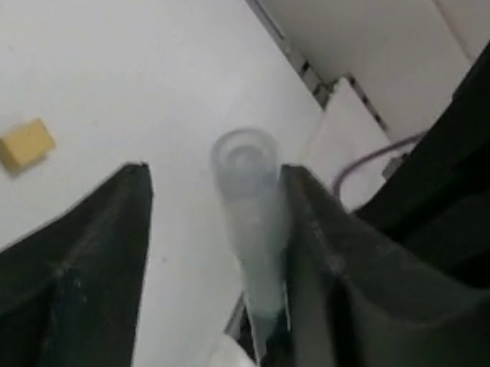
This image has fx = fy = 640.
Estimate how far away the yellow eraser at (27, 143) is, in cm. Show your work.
Real size ≈ 3.4 cm
Opposite edges: (0, 162), (46, 131)
Size in the image = √((46 − 0)² + (162 − 131)²) = 55 px
Distance = focal length × real size ÷ size in the image = 640 × 3.4 ÷ 55 = 39.6 cm
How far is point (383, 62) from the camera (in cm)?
75.9
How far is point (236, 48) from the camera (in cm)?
63.1
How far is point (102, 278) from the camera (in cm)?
9.9
